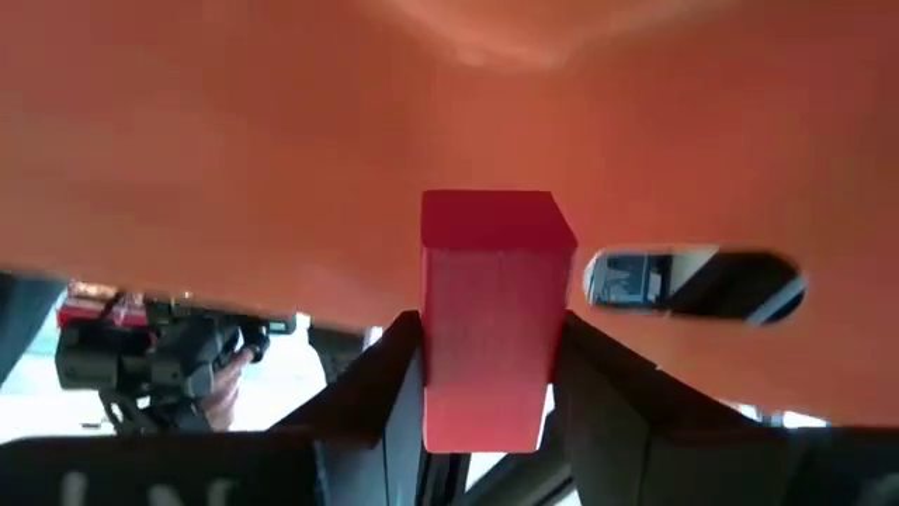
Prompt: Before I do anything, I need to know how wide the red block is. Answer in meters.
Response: About 0.026 m

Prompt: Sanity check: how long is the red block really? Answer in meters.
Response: About 0.056 m

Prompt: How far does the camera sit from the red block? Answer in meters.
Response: About 0.081 m

